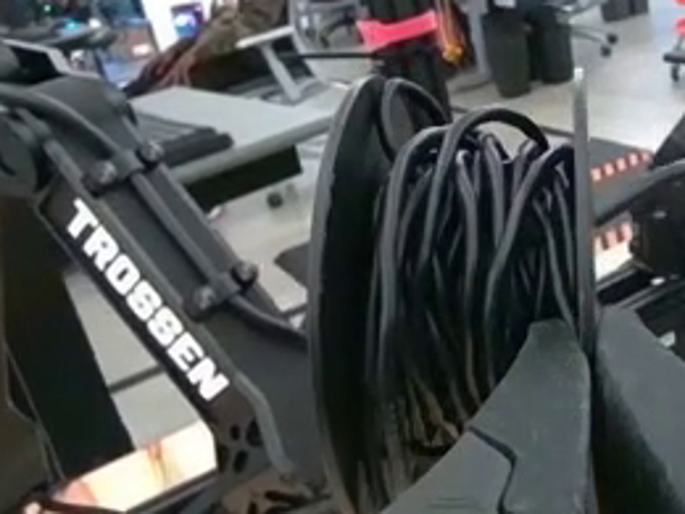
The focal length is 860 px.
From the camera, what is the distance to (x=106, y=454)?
106.8cm

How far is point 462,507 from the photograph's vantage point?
0.059 m

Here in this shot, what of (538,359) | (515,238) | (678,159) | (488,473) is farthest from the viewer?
(678,159)

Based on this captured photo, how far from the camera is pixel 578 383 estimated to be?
0.080 meters

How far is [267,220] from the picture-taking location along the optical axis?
11.674ft

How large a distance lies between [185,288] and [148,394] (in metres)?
2.299

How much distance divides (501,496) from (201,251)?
30.3 centimetres

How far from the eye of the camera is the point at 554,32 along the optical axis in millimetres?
4717

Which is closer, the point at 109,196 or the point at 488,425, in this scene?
the point at 488,425

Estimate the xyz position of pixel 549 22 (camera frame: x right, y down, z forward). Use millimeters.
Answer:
(1169, -1337, 4691)

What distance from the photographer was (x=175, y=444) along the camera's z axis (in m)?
0.812

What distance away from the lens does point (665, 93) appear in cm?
395.3

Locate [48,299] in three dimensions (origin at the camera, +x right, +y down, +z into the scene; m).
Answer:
(-0.312, 0.044, 1.014)

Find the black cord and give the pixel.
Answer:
(457, 254)

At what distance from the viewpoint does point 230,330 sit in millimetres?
349

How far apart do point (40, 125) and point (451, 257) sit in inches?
10.89

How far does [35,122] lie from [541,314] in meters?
0.290

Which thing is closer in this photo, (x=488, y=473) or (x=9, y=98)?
(x=488, y=473)
